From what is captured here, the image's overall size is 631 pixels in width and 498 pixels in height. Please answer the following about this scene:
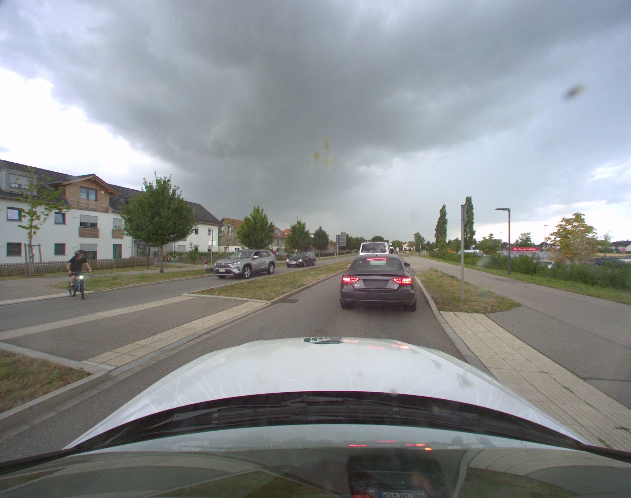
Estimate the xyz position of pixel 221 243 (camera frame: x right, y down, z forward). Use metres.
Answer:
(-25.61, -1.05, 61.65)

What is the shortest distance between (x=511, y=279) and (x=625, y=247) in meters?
67.1

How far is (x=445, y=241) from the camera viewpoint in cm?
5758

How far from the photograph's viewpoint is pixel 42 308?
656cm

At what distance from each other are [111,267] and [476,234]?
262 feet

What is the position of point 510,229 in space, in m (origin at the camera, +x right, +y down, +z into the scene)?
(11.30, -1.06, 14.00)

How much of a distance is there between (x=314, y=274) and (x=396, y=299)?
9.01m

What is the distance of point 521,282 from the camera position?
11037 millimetres

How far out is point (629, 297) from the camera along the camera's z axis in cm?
704

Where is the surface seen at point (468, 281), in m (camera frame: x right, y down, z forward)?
(6.68, 1.50, 10.59)

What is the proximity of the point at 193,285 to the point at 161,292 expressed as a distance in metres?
1.85

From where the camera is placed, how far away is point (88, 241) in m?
24.2

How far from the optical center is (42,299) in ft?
25.5

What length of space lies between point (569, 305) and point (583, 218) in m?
16.3

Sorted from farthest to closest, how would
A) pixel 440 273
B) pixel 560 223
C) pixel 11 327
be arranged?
pixel 560 223
pixel 440 273
pixel 11 327

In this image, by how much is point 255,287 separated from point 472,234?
75.1m

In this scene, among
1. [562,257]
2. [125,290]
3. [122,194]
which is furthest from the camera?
[122,194]

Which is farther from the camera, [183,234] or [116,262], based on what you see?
[116,262]

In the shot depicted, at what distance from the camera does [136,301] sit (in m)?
7.49

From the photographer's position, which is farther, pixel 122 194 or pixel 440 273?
pixel 122 194

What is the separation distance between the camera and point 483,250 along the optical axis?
31.0 metres

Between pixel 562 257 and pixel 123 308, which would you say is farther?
pixel 562 257

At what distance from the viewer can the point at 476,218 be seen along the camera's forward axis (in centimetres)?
6859
